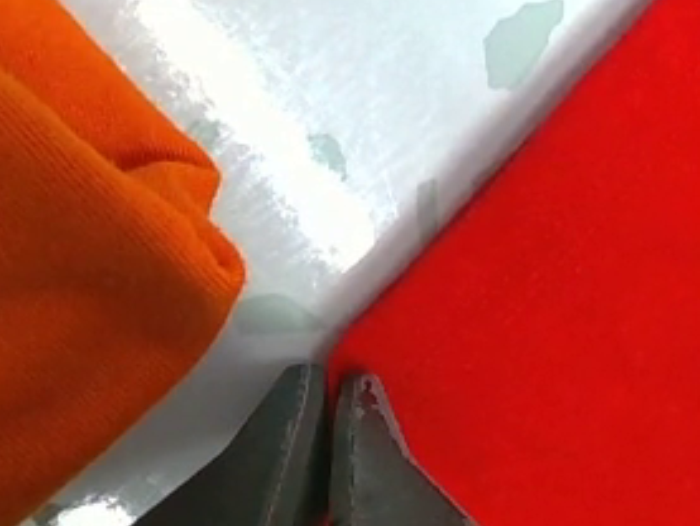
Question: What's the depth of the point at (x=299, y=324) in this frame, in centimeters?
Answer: 15.0 cm

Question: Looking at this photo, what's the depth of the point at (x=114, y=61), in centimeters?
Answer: 13.0 cm

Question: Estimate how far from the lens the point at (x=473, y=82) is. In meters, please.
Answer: 0.149 m

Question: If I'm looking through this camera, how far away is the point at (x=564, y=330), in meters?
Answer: 0.167 m

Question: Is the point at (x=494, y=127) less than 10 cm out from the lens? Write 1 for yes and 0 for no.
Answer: 0

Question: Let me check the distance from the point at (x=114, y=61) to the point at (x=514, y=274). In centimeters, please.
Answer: 7.1 cm

